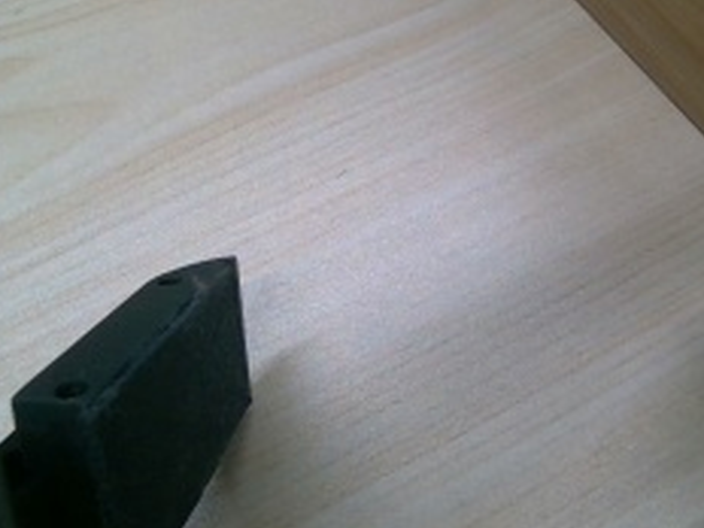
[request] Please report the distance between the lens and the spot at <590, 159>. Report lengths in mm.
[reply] 118 millimetres.
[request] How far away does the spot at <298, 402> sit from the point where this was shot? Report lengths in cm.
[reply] 10.5 centimetres.
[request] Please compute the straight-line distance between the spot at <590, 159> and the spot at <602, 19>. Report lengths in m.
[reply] 0.035 metres.
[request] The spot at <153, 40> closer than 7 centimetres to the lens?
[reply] No.
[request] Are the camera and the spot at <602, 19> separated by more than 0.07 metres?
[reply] Yes.
